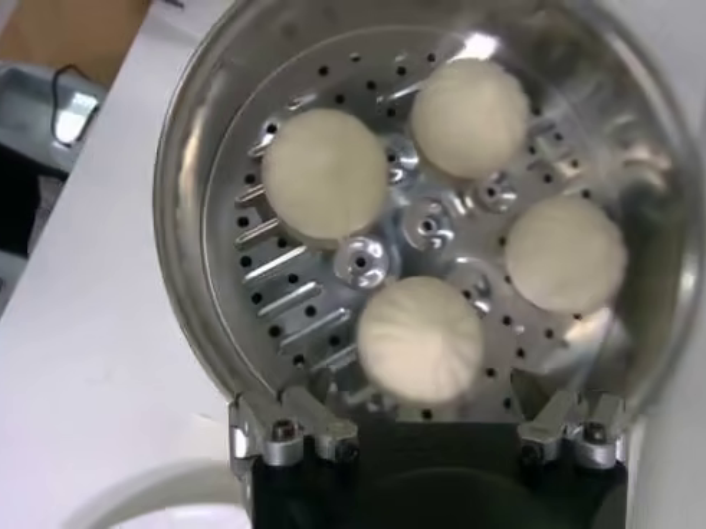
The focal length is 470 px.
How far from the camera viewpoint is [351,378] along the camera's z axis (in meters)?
0.29

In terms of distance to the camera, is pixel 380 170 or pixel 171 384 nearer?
pixel 380 170

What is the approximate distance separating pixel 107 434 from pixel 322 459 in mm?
336

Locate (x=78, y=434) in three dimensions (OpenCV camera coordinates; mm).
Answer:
(-225, 141, 410)

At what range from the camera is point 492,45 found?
32.0 cm

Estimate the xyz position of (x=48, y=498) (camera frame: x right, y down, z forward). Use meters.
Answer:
(-0.243, 0.188, 0.401)

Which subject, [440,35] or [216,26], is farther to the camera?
[440,35]

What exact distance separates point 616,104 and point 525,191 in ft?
0.26

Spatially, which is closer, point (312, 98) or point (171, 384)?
point (312, 98)

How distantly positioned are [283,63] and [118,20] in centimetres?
116.0

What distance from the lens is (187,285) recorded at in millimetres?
234

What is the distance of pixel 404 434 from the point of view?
163 mm

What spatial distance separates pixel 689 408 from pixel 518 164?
0.33 metres

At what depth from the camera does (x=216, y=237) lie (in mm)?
287

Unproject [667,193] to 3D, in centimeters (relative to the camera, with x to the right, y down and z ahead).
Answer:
(19.2, -4.4, 26.8)

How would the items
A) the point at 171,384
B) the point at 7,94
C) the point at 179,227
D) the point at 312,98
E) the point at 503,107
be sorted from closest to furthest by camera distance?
the point at 179,227 < the point at 503,107 < the point at 312,98 < the point at 171,384 < the point at 7,94

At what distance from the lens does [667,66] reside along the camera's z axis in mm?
523

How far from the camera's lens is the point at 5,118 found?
3.332ft

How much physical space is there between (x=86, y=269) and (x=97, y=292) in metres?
0.02

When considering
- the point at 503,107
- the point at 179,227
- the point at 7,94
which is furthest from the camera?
the point at 7,94

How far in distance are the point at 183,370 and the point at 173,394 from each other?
0.02 meters

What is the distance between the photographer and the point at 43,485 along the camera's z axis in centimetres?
40.3

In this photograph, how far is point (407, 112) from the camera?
1.047 ft
